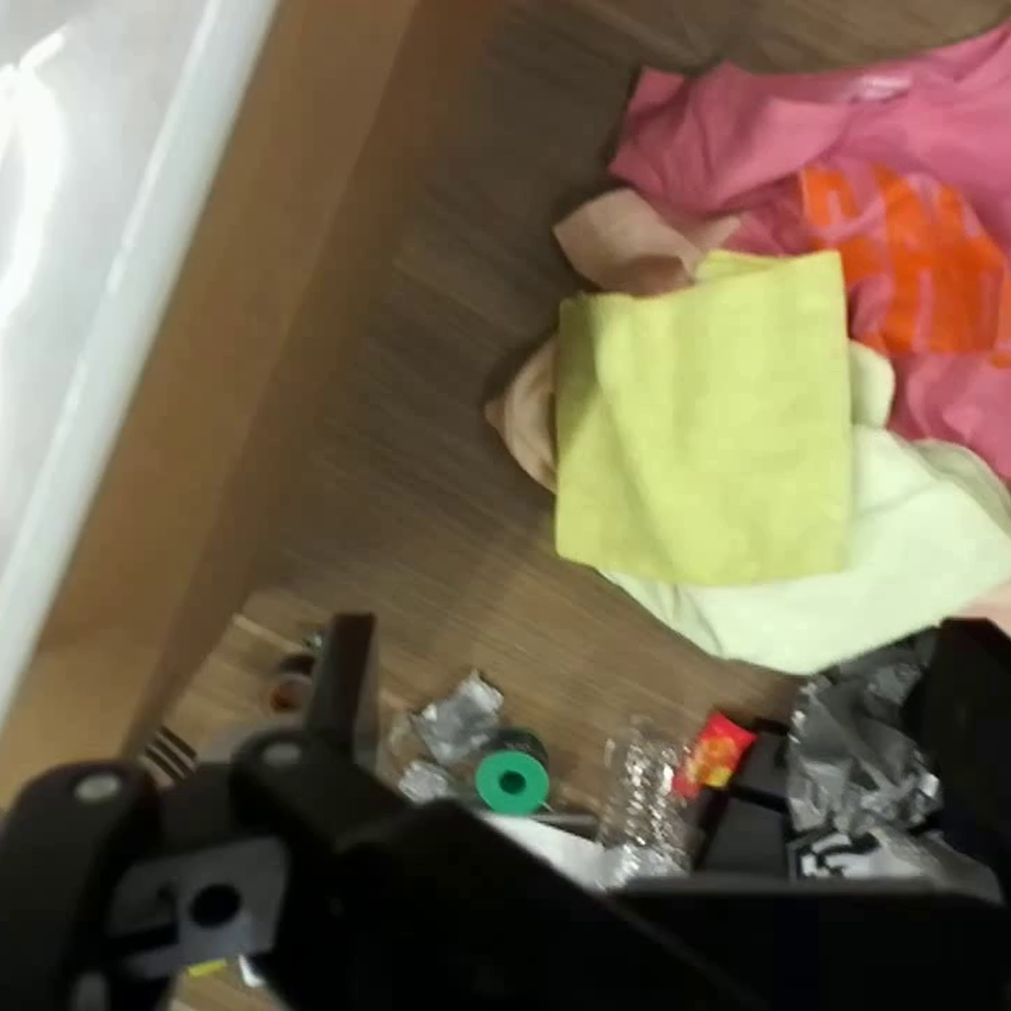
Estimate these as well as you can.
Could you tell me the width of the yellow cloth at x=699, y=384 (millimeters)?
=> about 161 mm
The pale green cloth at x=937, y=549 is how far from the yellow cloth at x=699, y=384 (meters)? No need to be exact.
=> about 0.16 m
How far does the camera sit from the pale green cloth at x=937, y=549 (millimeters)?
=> about 552 mm
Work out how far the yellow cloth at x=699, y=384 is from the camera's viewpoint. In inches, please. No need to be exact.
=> about 21 in
